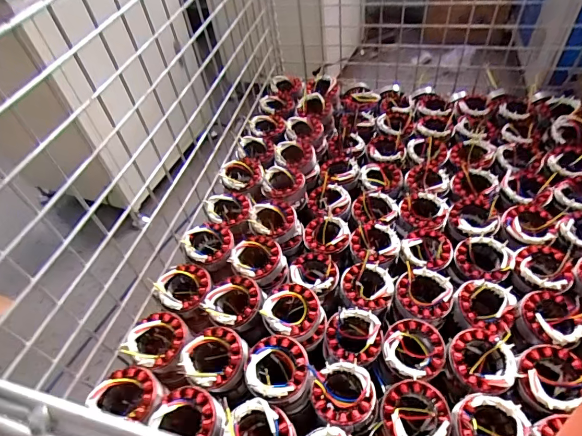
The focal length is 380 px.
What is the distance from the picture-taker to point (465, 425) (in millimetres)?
485

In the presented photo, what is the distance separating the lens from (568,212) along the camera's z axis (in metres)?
0.673

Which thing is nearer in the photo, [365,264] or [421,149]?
[365,264]

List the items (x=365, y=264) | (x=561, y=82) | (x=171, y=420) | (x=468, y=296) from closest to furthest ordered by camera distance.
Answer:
(x=171, y=420)
(x=468, y=296)
(x=365, y=264)
(x=561, y=82)

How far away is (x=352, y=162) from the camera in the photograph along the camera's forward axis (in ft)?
2.690

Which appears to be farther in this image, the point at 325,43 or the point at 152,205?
the point at 325,43

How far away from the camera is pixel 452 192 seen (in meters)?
0.758

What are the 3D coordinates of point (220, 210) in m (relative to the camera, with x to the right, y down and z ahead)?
(-0.140, -0.014, 0.758)

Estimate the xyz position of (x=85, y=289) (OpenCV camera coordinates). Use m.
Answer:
(-0.306, 0.106, 0.568)

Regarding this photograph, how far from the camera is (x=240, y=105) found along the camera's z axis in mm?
885

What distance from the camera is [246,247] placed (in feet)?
2.251

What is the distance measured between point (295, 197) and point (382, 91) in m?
0.447

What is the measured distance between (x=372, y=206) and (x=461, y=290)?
0.805 feet

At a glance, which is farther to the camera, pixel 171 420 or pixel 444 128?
pixel 444 128

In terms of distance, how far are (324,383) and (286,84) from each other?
76.9cm

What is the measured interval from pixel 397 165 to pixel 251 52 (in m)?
0.436

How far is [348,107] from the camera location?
3.244 ft

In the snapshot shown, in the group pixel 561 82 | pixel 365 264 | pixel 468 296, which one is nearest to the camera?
pixel 468 296

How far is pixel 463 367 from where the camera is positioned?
530 millimetres

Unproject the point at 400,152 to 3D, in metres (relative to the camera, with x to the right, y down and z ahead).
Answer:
(0.245, -0.148, 0.853)

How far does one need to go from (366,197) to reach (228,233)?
0.939ft

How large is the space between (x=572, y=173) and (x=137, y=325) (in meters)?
0.825

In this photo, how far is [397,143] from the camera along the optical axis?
2.790ft
